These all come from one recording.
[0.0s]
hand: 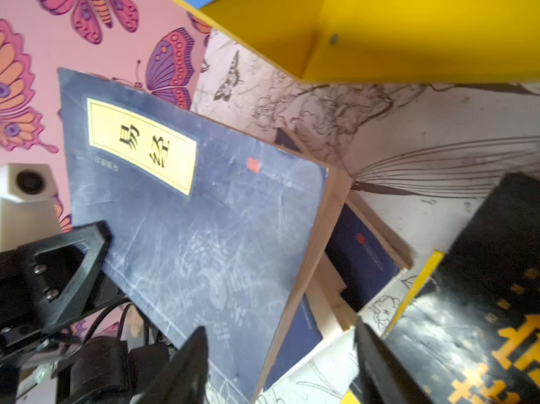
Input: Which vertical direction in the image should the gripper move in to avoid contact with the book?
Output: Down
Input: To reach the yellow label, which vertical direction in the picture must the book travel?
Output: Up
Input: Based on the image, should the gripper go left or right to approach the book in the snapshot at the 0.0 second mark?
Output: Left
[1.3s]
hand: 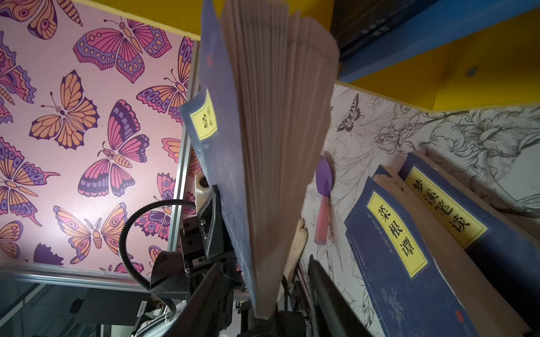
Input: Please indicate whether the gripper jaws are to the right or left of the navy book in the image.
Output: Left
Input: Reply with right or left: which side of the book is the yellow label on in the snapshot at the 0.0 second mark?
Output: Left
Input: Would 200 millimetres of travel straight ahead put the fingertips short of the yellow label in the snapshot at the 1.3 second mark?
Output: Nope
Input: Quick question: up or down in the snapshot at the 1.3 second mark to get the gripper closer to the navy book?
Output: Down
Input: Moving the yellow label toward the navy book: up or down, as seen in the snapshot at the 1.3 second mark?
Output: Down
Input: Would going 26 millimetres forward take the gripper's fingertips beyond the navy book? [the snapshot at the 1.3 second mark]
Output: Nope
